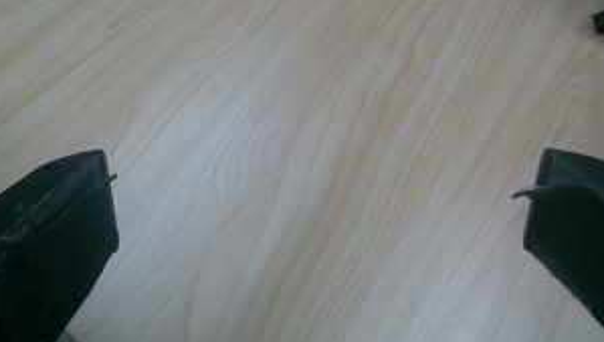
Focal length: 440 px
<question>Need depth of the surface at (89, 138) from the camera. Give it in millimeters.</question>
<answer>262 mm</answer>
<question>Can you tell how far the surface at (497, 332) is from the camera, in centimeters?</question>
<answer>23.0 cm</answer>
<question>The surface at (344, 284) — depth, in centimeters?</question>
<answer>23.5 cm</answer>
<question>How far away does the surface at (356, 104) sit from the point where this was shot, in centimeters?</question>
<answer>29.2 cm</answer>
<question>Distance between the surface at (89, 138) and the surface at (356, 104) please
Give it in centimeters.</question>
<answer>16.9 cm</answer>
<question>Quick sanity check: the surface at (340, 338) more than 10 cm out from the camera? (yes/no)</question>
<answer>yes</answer>
